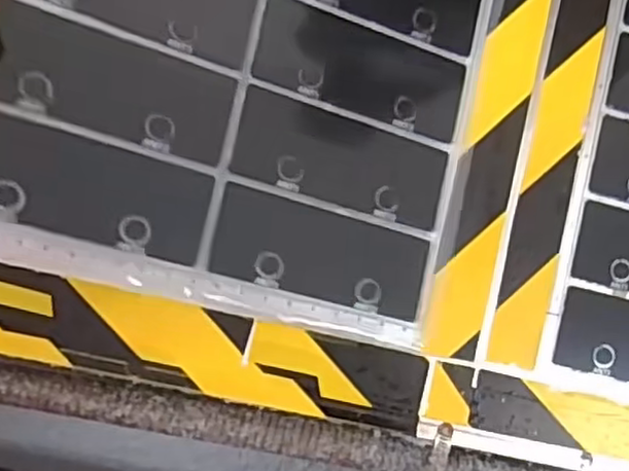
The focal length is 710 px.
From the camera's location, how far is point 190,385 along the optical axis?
1.501 ft

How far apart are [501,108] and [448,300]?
13.5cm

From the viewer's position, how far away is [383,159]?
46.3cm

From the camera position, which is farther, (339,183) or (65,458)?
(65,458)

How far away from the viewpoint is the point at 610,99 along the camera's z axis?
486 millimetres

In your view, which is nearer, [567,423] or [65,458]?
[567,423]

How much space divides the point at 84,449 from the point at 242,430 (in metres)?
0.249

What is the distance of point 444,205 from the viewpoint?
469mm

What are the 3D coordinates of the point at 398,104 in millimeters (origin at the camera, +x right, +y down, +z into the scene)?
(56, -83, 477)

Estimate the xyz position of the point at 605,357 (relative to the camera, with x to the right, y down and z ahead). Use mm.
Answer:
(196, 81, 452)

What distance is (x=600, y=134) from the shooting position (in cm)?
48.1

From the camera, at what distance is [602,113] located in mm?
483

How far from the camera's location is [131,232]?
0.422 m

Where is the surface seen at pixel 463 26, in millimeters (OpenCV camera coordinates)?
(101, -137, 491)

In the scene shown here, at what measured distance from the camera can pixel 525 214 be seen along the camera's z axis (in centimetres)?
47.2

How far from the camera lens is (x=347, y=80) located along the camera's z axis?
1.526 ft

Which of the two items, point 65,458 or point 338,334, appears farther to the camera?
point 65,458

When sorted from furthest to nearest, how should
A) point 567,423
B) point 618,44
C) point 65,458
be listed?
point 65,458 → point 618,44 → point 567,423

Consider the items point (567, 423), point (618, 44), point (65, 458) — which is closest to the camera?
point (567, 423)

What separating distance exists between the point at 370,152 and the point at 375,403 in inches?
6.26

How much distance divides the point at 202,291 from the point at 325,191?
9.8 centimetres

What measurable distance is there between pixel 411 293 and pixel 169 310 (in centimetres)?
15.0

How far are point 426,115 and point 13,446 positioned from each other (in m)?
0.459
